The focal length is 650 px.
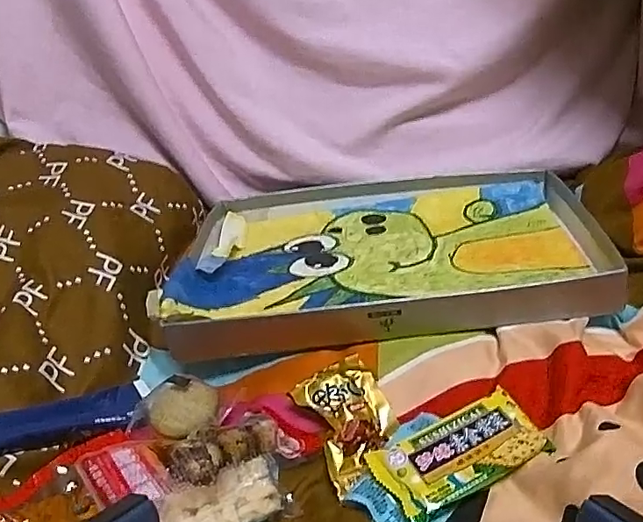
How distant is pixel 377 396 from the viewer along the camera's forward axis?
42.8 centimetres

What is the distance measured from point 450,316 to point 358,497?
0.154 m

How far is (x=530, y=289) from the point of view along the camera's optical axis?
1.443 ft

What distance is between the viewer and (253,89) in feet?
2.284

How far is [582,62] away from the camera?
68.5 cm

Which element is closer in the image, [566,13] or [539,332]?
[539,332]

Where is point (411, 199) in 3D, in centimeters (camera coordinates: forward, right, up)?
(67.2, 9.3, 6.5)

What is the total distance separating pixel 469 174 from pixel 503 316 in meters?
0.259

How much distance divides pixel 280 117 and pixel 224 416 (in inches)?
14.92

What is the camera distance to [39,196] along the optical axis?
1.881 ft

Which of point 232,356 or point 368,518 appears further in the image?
point 232,356

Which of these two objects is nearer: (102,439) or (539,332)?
(102,439)

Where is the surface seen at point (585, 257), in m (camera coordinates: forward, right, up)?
(0.532, 0.228, 0.007)

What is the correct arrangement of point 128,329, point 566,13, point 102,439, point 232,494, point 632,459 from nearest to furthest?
1. point 632,459
2. point 232,494
3. point 102,439
4. point 128,329
5. point 566,13

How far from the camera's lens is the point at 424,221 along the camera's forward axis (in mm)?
639

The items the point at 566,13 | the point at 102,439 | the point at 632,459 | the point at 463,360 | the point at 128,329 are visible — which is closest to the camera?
the point at 632,459

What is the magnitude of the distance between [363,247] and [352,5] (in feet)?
0.932

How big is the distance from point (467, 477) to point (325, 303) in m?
0.212

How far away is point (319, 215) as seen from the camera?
68.0 cm

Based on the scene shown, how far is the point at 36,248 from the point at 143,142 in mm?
217

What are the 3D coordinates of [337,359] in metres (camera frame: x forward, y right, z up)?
(0.468, 0.011, -0.071)

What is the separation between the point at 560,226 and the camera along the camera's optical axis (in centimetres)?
59.3

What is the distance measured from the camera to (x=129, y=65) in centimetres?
67.1
